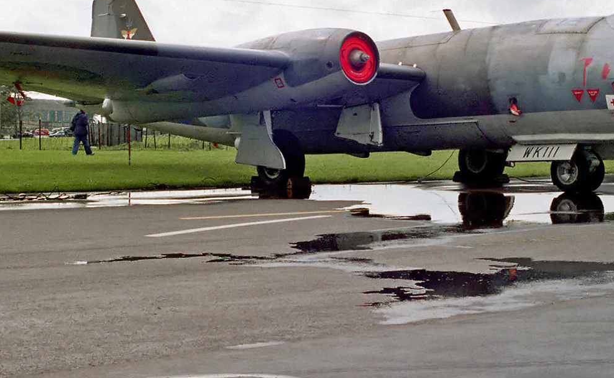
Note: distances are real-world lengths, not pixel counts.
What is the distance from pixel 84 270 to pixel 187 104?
11.9 metres

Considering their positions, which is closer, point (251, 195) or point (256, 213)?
point (256, 213)

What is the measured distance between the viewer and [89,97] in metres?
20.8

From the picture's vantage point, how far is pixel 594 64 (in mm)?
15670

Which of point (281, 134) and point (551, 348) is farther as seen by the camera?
point (281, 134)

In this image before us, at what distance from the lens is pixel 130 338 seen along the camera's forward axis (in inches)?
200

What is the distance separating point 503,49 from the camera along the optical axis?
17.2m

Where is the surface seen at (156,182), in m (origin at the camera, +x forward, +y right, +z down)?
(21.65, -3.67, -0.17)

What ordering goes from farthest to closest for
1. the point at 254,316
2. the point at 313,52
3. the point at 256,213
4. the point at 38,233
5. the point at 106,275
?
the point at 313,52 > the point at 256,213 > the point at 38,233 > the point at 106,275 > the point at 254,316

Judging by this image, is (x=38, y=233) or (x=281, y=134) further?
(x=281, y=134)

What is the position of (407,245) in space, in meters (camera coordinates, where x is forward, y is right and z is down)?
(9.33, 1.06, 0.60)

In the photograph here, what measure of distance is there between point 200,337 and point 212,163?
78.5 ft

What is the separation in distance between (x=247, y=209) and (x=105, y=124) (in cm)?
5164

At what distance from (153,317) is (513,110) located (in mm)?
12534

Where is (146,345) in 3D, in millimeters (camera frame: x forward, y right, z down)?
(4885, -872, 853)

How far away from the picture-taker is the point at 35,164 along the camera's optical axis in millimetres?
25513

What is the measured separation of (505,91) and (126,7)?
12.0m

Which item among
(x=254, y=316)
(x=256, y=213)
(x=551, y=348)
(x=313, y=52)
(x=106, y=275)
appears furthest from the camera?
(x=313, y=52)

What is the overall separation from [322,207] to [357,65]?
3666 millimetres

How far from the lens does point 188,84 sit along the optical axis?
18.2 meters

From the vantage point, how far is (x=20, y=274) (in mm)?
7571

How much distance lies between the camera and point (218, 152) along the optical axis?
39.9m

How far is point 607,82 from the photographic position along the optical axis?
15.5 meters
